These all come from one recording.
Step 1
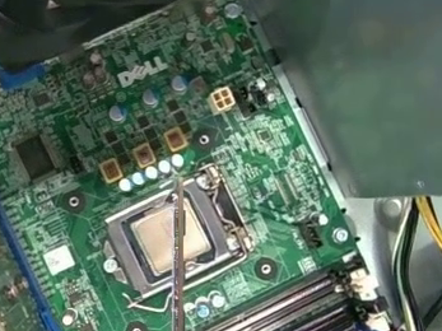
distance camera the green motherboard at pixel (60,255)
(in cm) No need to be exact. 25 centimetres
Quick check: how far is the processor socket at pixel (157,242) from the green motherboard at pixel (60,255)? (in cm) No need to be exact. 5 centimetres
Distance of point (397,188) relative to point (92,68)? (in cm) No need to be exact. 16 centimetres
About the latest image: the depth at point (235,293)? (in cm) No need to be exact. 27 centimetres
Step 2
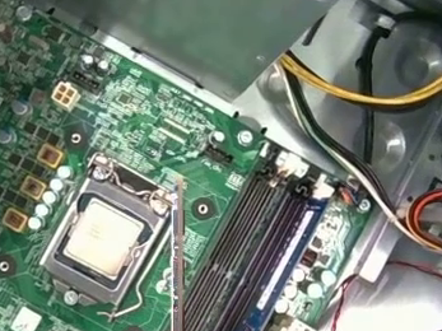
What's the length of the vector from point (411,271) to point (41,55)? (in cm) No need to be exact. 24 centimetres
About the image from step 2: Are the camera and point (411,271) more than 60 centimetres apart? nope
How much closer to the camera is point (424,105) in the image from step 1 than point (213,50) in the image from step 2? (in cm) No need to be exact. 3 centimetres
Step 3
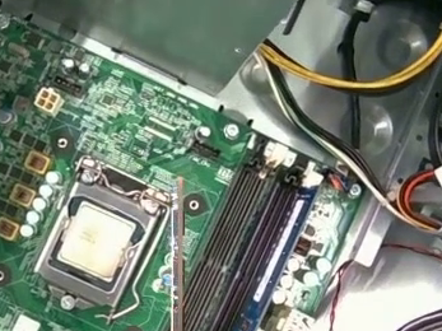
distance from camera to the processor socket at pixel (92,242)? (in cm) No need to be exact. 25 centimetres
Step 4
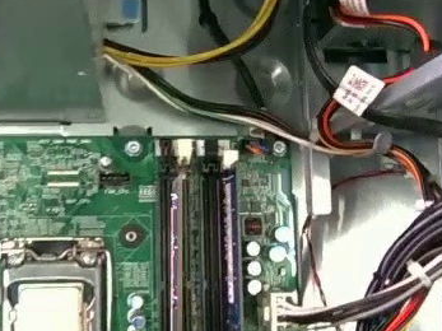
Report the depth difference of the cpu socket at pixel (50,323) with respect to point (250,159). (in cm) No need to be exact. -4 centimetres
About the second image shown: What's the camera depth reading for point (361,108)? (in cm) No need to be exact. 30 centimetres
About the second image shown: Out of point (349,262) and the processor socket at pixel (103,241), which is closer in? the processor socket at pixel (103,241)
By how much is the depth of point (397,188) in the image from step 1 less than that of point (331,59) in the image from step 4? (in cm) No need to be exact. 5 centimetres
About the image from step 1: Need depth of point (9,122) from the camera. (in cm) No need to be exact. 25 centimetres
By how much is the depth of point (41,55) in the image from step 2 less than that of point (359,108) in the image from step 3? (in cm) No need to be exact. 4 centimetres
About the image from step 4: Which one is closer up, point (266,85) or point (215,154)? point (215,154)
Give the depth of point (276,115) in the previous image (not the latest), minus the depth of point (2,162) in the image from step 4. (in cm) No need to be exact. 5 centimetres
